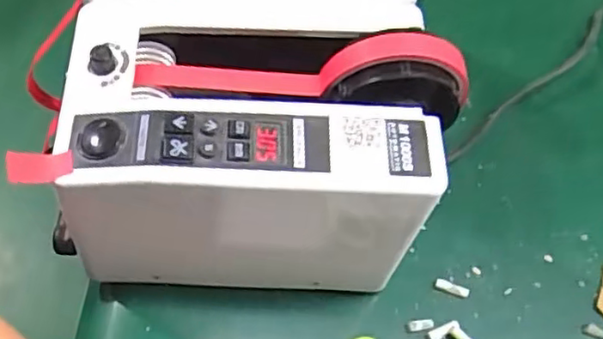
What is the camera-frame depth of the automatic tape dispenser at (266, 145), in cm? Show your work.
Edge pixels: (7, 154), (446, 162)
True span parallel to the image plane ≈ 28.5 cm
Span in pixels = √((446 - 7)² + (162 - 154)²) = 439 px
Focal length ≈ 640 px
Depth = focal length × true span / span in pixels = 640 × 28.5 / 439 = 41.5 cm
